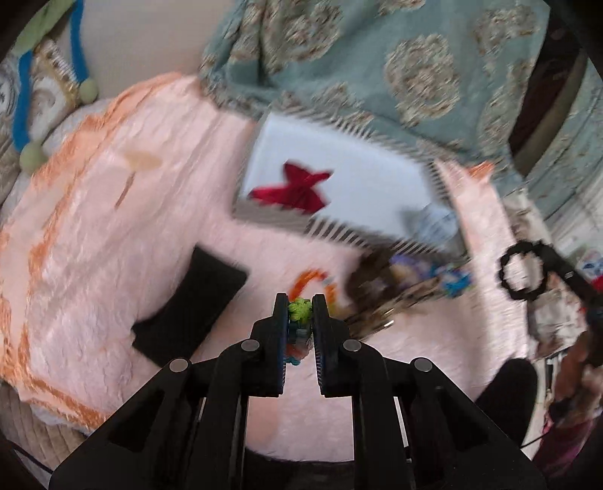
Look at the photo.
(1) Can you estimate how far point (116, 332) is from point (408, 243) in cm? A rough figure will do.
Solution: 31cm
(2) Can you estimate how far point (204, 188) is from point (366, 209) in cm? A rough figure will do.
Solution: 20cm
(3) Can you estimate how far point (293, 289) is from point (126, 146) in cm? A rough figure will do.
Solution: 32cm
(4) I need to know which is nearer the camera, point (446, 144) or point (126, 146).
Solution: Point (126, 146)
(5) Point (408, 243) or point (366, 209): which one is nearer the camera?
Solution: Point (408, 243)
